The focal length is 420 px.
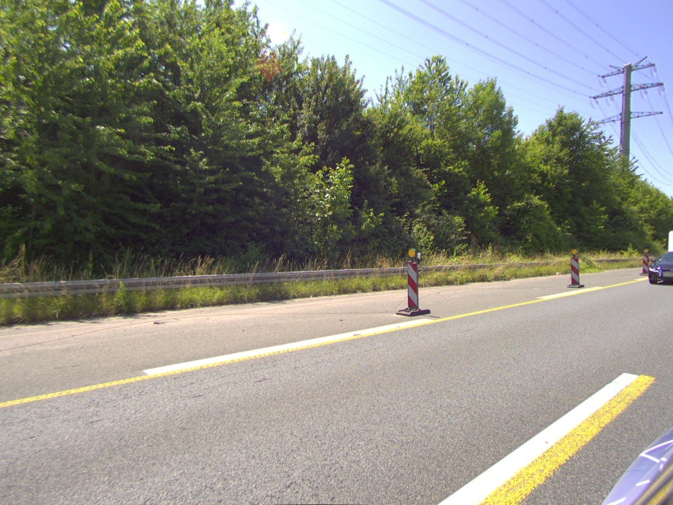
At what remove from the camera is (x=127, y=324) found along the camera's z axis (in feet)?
26.9

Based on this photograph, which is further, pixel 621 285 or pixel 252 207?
pixel 621 285

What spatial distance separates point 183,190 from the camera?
581 inches

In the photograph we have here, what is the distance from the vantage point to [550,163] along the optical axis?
1609 inches

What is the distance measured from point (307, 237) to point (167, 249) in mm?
5599

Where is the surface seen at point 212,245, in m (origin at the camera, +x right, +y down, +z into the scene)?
(-4.64, -0.26, 15.39)

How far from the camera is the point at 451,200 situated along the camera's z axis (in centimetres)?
2738

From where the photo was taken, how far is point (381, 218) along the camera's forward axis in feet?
60.5

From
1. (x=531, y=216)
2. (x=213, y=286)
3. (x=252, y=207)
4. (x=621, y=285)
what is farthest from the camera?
(x=531, y=216)

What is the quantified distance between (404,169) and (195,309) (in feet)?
64.2

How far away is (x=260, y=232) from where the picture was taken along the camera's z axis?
1837 centimetres

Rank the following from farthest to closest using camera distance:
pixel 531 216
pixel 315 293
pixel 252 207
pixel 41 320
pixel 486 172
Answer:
pixel 486 172 > pixel 531 216 > pixel 252 207 > pixel 315 293 > pixel 41 320

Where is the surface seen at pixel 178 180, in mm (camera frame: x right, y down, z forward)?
(-6027, -2656, 15669)

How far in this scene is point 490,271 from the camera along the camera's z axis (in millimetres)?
20572

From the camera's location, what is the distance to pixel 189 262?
47.5 ft

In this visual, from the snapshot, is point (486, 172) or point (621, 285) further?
point (486, 172)

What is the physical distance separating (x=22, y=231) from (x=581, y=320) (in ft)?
46.8

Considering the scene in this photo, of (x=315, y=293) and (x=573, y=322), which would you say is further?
(x=315, y=293)

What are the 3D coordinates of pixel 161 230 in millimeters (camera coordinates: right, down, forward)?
(-6079, -737, 14202)

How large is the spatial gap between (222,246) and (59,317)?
898 cm

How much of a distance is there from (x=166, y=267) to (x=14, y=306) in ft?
19.1

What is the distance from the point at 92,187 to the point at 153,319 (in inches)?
243

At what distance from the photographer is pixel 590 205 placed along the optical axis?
44517mm
